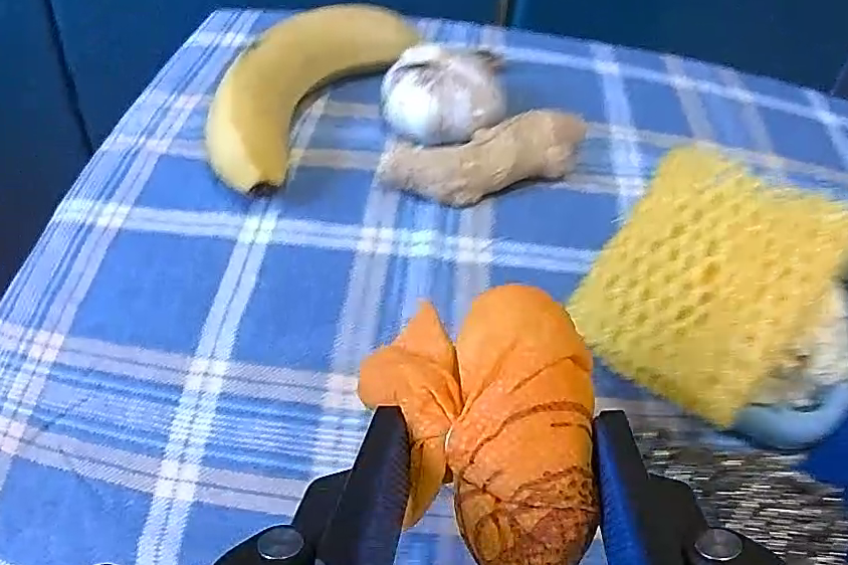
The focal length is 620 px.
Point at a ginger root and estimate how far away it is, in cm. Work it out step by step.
Location: (534, 142)
Endpoints: (385, 184), (582, 138)
Size in pixels = sqrt((582 - 385)**2 + (184 - 138)**2) = 202 px
Physical size ~ 8.9 cm
Distance from the camera = focal length * physical size / size in pixels = 620 * 8.9 / 202 = 27.3 cm
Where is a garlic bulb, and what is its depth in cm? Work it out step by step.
Location: (439, 97)
Endpoints: (382, 93), (502, 93)
Size in pixels = 502 - 382 = 120 px
Physical size ~ 5.4 cm
Distance from the camera = focal length * physical size / size in pixels = 620 * 5.4 / 120 = 27.9 cm
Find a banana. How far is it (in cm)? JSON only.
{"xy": [333, 42], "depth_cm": 28.4}
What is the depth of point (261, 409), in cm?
18.1
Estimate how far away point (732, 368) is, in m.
0.159
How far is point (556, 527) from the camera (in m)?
0.097
